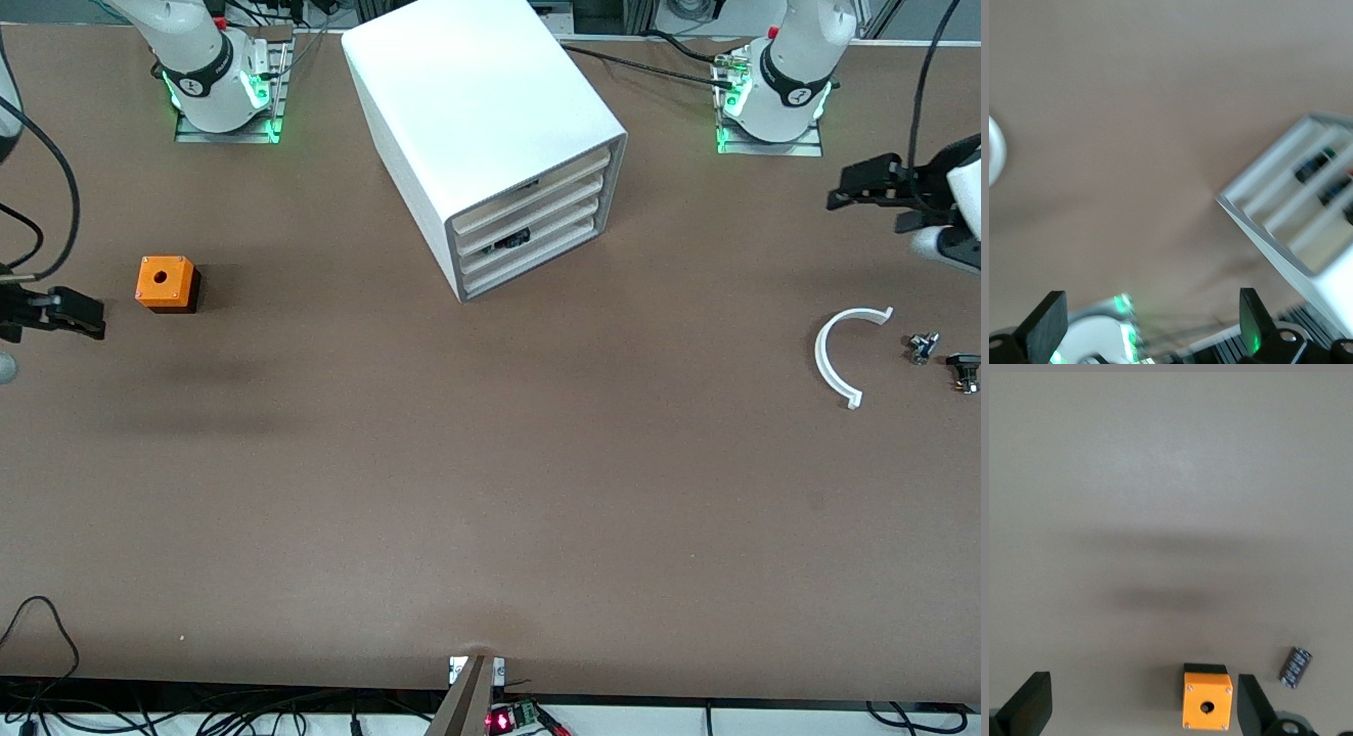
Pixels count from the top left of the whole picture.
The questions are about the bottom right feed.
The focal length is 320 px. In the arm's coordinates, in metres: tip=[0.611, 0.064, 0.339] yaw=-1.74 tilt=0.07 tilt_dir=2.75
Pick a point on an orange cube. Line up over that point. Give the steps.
Orange cube: pixel (1207, 701)
Spot straight below the gripper: (1162, 564)
Error right in the picture: about 0.066 m
Error up in the picture: about -0.202 m
Picture right, in the arm's axes = (cos(yaw), sin(yaw)) = (cos(-1.74), sin(-1.74)) = (-0.168, -0.986)
Picture up, in the arm's axes = (-sin(yaw), cos(yaw)) = (0.986, -0.168)
Move = error right * picture right + error up * picture up = 0.066 * (-0.168, -0.986) + (-0.202) * (0.986, -0.168) = (-0.210, -0.031) m
Goal = tip + move = (0.611, 0.064) + (-0.210, -0.031) = (0.401, 0.033) m
Length of the move = sqrt((-0.210)^2 + (-0.031)^2) = 0.212 m
Lined up before the move (within 0.02 m)? 0.212 >= 0.02, so no
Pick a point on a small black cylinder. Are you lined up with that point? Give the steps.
Small black cylinder: pixel (1297, 666)
Spot straight below the gripper: (1162, 564)
Error right in the picture: about 0.216 m
Error up in the picture: about -0.165 m
Picture right, in the arm's axes = (cos(yaw), sin(yaw)) = (cos(-1.74), sin(-1.74)) = (-0.168, -0.986)
Picture up, in the arm's axes = (-sin(yaw), cos(yaw)) = (0.986, -0.168)
Move = error right * picture right + error up * picture up = 0.216 * (-0.168, -0.986) + (-0.165) * (0.986, -0.168) = (-0.199, -0.185) m
Goal = tip + move = (0.611, 0.064) + (-0.199, -0.185) = (0.412, -0.121) m
Length of the move = sqrt((-0.199)^2 + (-0.185)^2) = 0.272 m
Lined up (within 0.02 m)? 0.272 >= 0.02, so no
